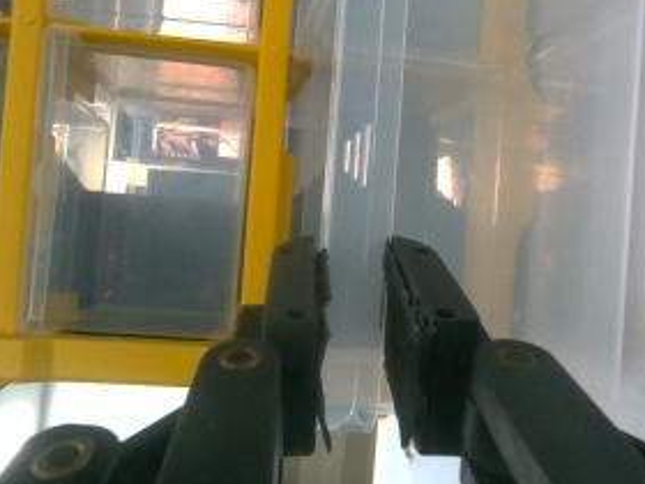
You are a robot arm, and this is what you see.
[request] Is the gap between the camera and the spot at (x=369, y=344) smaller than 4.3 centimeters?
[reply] No
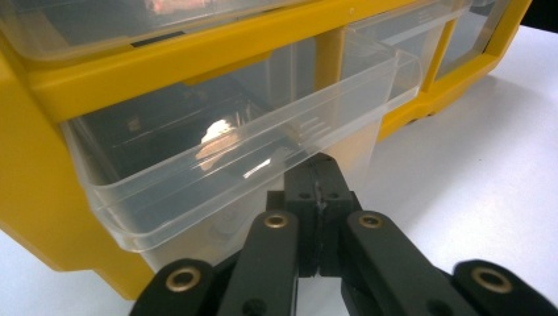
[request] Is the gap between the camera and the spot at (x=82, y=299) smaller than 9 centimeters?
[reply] No
